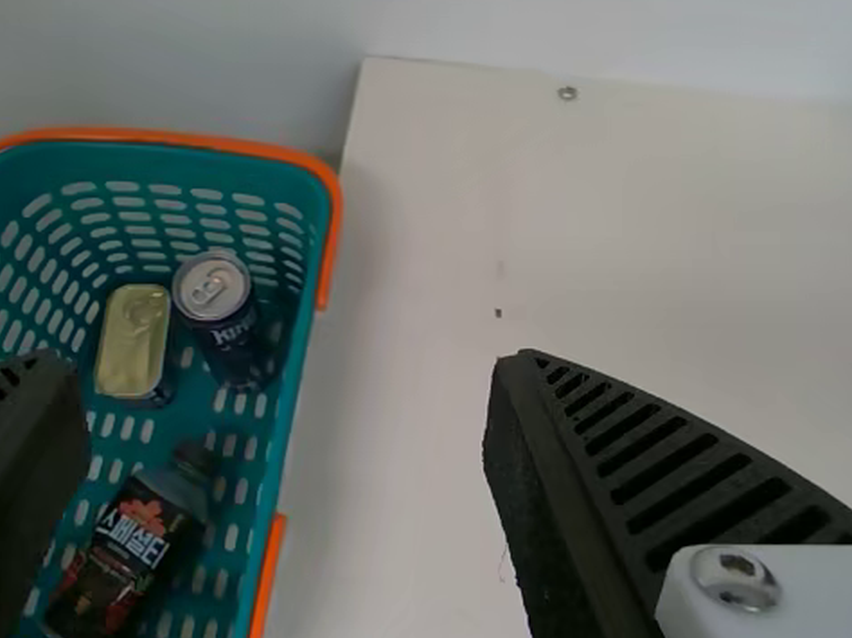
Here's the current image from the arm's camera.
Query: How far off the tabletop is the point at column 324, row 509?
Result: ~0.0 centimeters
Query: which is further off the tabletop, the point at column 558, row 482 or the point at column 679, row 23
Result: the point at column 558, row 482
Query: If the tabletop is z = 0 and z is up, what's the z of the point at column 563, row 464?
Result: ~35.0 centimeters
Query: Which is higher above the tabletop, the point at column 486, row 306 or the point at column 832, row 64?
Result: the point at column 832, row 64
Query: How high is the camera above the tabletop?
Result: ~44.3 centimeters
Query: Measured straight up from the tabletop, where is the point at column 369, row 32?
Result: ~2.6 centimeters
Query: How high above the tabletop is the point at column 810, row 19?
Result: ~7.2 centimeters
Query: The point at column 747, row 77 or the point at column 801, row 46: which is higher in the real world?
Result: the point at column 801, row 46
